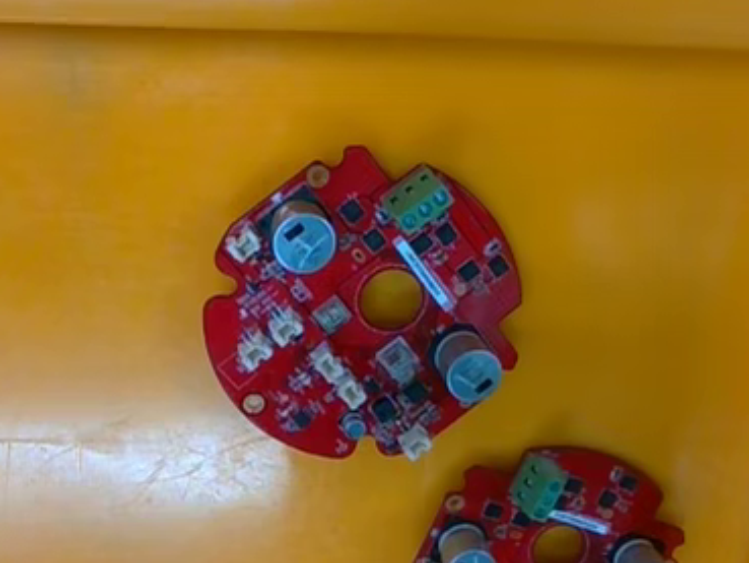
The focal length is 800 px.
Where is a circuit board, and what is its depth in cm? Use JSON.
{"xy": [295, 342], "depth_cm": 22.7}
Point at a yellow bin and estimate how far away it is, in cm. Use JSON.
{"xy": [112, 3], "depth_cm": 14.1}
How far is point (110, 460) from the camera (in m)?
0.255
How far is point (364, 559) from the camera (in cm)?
27.6
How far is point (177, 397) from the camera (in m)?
0.247
